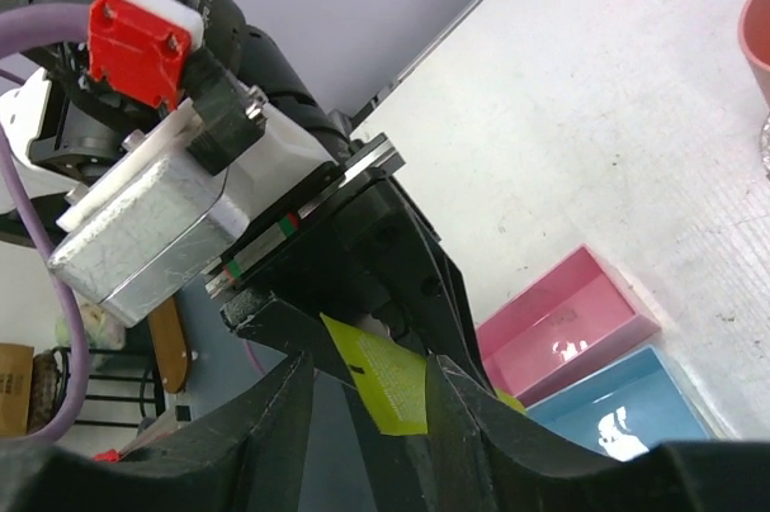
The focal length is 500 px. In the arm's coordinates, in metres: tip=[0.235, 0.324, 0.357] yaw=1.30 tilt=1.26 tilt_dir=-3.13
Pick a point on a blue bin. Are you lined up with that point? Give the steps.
Blue bin: pixel (628, 406)
Where the gripper would land if it went straight down: (654, 416)
Offset right in the image ≈ -0.018 m
Offset up in the image ≈ 0.009 m
Image right, in the arm's axes = (cos(yaw), sin(yaw)) = (cos(1.30), sin(1.30)) = (0.267, 0.964)
Image up, in the arm's axes = (-sin(yaw), cos(yaw)) = (-0.964, 0.267)
Move = offset right × image right + offset up × image up = -0.018 × (0.267, 0.964) + 0.009 × (-0.964, 0.267) = (-0.013, -0.015) m
Target = tip + move = (0.235, 0.324) + (-0.013, -0.015) = (0.222, 0.309) m
Length of the move = √((-0.013)² + (-0.015)²) = 0.01985 m
Lined up (within 0.02 m)? 0.01985 < 0.02, so yes
